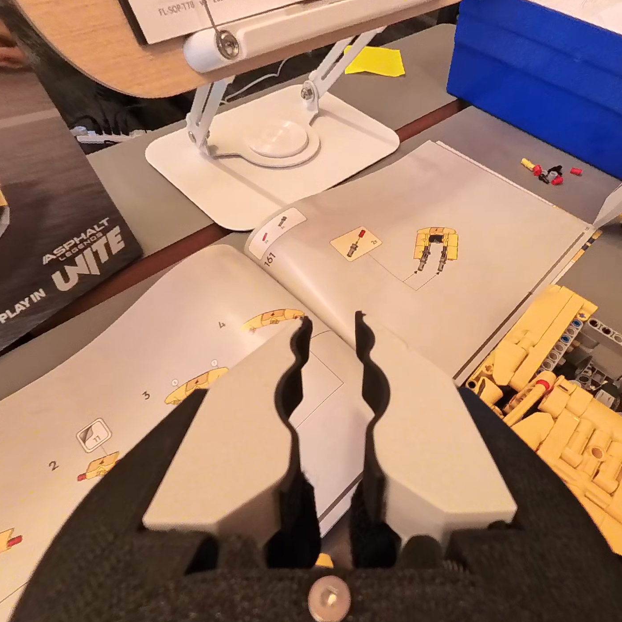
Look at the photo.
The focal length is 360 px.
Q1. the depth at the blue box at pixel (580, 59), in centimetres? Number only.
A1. 34

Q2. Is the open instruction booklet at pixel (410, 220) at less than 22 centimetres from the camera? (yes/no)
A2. No.

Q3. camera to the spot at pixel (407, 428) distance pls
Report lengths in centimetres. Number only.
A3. 8

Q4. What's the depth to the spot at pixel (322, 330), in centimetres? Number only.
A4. 23

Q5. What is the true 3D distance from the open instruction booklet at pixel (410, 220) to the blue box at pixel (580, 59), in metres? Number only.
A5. 0.22

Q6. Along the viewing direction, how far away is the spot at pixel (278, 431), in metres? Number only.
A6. 0.08

